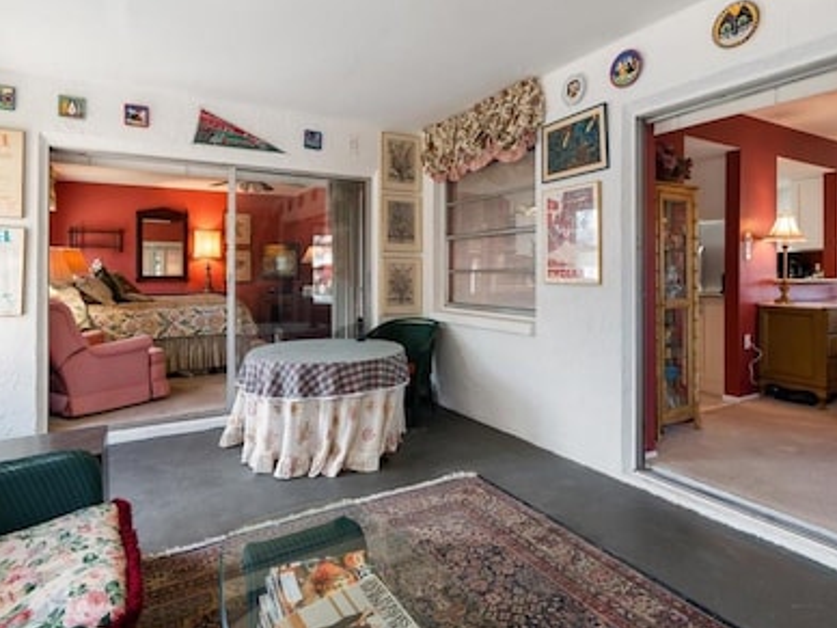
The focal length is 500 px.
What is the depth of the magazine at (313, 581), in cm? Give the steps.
Edge pixels: (259, 601), (365, 553)
True span ~ 34.6 cm
Apparent span = sqrt((365 - 259)**2 + (601 - 553)**2) = 116 px
Depth = focal length * true span / apparent span = 500 * 34.6 / 116 = 149.1 cm
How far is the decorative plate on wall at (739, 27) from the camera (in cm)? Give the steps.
Edge pixels: (736, 1), (736, 47)
True span ~ 22.2 cm
Apparent span = 47 - 1 = 46 px
Depth = focal length * true span / apparent span = 500 * 22.2 / 46 = 241.3 cm
